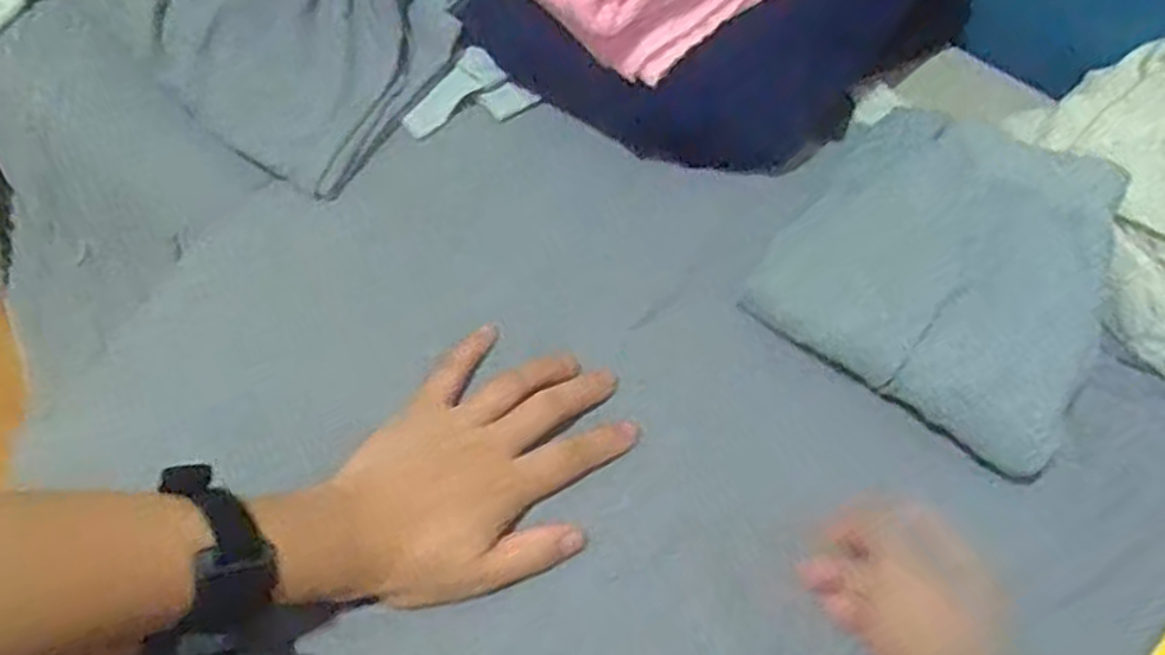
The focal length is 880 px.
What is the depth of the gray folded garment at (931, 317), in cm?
50.4
